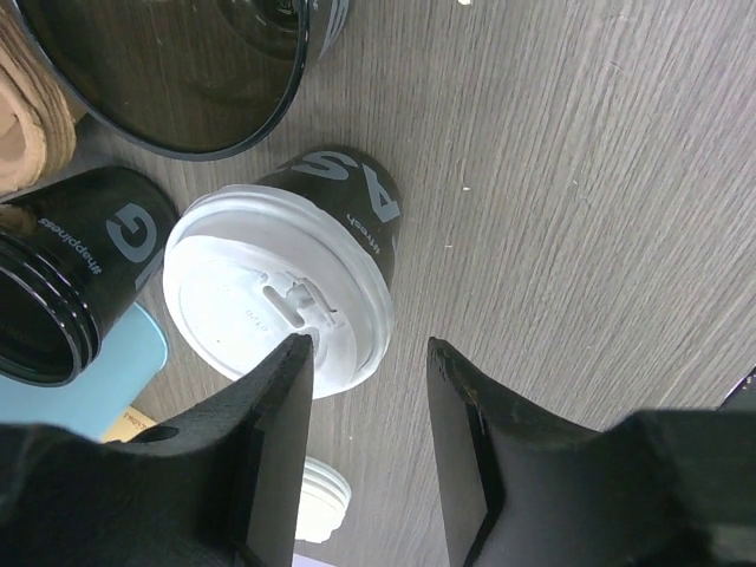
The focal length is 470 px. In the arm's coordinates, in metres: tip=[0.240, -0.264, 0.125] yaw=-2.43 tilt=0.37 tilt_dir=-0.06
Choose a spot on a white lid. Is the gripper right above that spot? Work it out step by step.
White lid: pixel (264, 268)
Spot straight below the gripper: (378, 320)
Offset right in the image: about -0.036 m
Offset up in the image: about 0.019 m
Image right, in the arm's axes = (cos(yaw), sin(yaw)) = (cos(-2.43), sin(-2.43)) = (-0.757, -0.653)
Image up, in the arm's axes = (-sin(yaw), cos(yaw)) = (0.653, -0.757)
Move = offset right * image right + offset up * image up = -0.036 * (-0.757, -0.653) + 0.019 * (0.653, -0.757) = (0.040, 0.009) m
New position = tip + move = (0.240, -0.264) + (0.040, 0.009) = (0.280, -0.255) m
Distance to move = sqrt(0.040^2 + 0.009^2) = 0.041 m
Lined up (within 0.02 m)? 0.041 >= 0.02, so no
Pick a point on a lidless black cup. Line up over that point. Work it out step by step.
Lidless black cup: pixel (245, 64)
Spot straight below the gripper: (378, 320)
Offset right in the image: about -0.079 m
Offset up in the image: about 0.064 m
Image right, in the arm's axes = (cos(yaw), sin(yaw)) = (cos(-2.43), sin(-2.43)) = (-0.757, -0.653)
Image up, in the arm's axes = (-sin(yaw), cos(yaw)) = (0.653, -0.757)
Move = offset right * image right + offset up * image up = -0.079 * (-0.757, -0.653) + 0.064 * (0.653, -0.757) = (0.102, 0.003) m
New position = tip + move = (0.240, -0.264) + (0.102, 0.003) = (0.342, -0.261) m
Distance to move = sqrt(0.102^2 + 0.003^2) = 0.102 m
Lined up already (within 0.02 m)? 0.102 >= 0.02, so no
